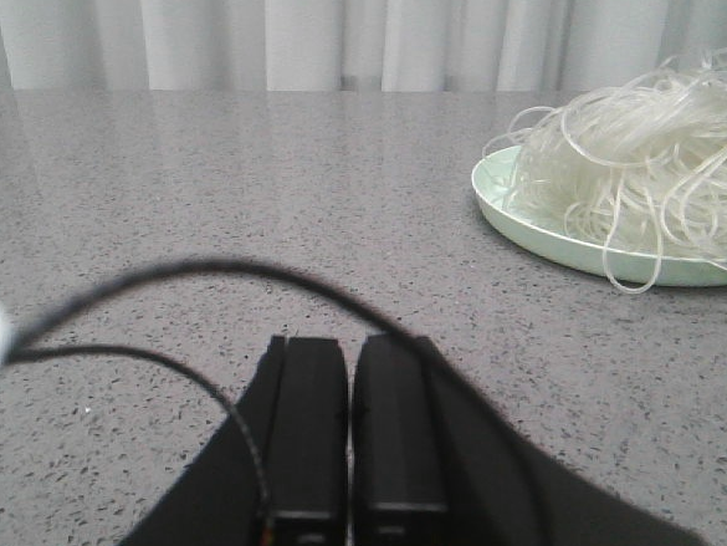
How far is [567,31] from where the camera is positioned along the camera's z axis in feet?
2.232

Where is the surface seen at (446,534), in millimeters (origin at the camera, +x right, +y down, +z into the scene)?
(10, 33, 79)

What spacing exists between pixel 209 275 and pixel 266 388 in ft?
0.726

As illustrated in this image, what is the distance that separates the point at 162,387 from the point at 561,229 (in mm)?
221

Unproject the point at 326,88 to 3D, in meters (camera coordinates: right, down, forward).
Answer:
(-0.042, -0.209, 0.681)

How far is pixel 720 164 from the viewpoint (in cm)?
27.8

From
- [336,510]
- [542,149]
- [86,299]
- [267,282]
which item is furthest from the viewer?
[542,149]

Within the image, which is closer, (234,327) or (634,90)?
(234,327)

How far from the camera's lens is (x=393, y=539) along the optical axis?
79 mm

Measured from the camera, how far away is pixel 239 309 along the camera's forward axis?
280 millimetres

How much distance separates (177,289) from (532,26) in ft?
1.705

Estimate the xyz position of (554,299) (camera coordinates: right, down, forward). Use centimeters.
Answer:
(9.0, 1.2, 29.1)

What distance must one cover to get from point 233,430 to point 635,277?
259 millimetres

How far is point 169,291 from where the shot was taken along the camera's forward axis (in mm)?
292

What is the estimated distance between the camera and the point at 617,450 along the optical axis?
20.7 centimetres

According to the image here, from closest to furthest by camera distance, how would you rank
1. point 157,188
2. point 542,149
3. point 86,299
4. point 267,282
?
point 86,299, point 267,282, point 542,149, point 157,188

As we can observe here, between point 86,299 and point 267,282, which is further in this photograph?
point 267,282

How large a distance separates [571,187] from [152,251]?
0.225 metres

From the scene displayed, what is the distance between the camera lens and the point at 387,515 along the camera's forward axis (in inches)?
3.06

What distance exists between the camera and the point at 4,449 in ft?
0.670

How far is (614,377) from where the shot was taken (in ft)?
0.790

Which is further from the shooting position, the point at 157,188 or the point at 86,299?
the point at 157,188

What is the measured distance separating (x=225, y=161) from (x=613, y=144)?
281 mm
